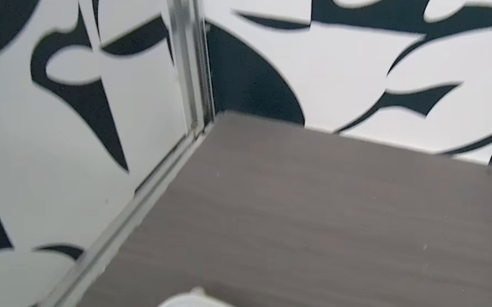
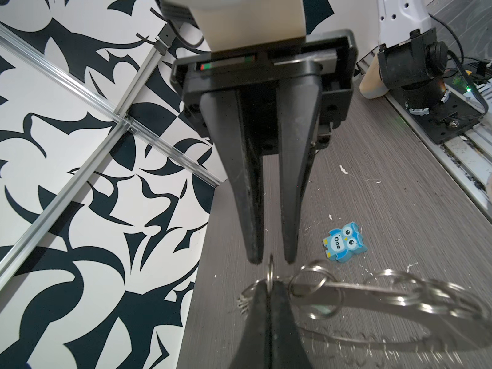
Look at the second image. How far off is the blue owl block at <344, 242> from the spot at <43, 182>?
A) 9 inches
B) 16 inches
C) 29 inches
C)
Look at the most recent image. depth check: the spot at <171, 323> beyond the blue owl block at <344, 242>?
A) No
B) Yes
B)
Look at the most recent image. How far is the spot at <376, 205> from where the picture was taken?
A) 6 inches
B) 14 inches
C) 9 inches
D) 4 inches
B)
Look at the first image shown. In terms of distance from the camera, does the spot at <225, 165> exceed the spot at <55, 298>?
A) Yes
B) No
A)
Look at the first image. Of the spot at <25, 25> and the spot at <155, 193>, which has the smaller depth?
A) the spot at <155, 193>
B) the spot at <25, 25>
B)
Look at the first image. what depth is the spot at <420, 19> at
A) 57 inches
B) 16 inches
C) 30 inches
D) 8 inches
B)
